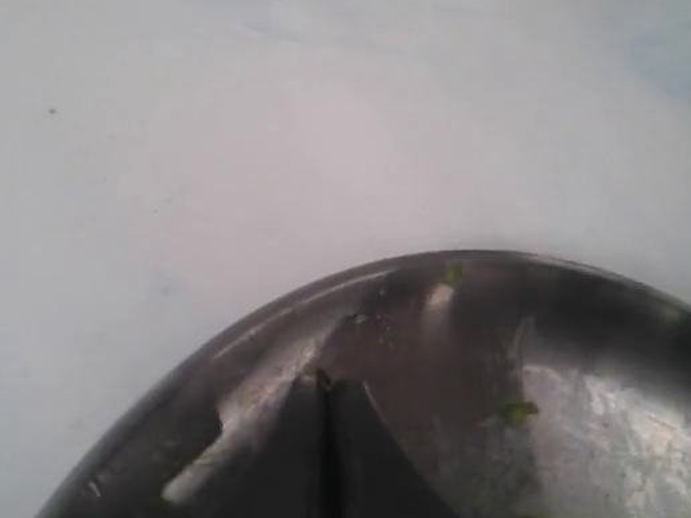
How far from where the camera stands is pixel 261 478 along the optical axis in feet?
0.273

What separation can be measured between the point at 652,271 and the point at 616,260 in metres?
0.014

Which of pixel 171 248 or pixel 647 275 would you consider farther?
pixel 647 275

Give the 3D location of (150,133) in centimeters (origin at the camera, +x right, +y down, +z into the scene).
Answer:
(-5.3, -3.4, 17.7)

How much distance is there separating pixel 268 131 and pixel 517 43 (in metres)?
0.125

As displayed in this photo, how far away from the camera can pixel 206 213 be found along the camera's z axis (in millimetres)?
171

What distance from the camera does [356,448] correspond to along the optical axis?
0.091 m

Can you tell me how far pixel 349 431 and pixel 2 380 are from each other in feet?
0.264

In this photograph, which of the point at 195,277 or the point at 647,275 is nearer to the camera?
the point at 195,277

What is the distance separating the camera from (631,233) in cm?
23.2

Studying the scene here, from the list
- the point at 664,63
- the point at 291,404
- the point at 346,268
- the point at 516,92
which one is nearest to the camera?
the point at 291,404

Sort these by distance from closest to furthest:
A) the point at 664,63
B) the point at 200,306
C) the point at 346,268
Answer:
the point at 200,306, the point at 346,268, the point at 664,63

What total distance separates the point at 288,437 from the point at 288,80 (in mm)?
140

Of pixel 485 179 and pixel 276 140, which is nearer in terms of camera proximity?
pixel 276 140

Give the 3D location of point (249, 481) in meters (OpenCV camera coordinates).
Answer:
(-0.012, 0.028, 0.083)

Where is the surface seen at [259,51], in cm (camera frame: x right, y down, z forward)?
(-2.7, -6.5, 20.8)

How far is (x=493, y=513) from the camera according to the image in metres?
0.155

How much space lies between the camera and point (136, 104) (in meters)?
0.180

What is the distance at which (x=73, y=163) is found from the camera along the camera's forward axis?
0.538ft

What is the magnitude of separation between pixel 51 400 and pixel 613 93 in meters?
0.237

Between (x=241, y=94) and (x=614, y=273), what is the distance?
0.129 meters

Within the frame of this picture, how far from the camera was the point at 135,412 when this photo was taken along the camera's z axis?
13.4 cm

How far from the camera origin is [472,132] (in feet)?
0.746
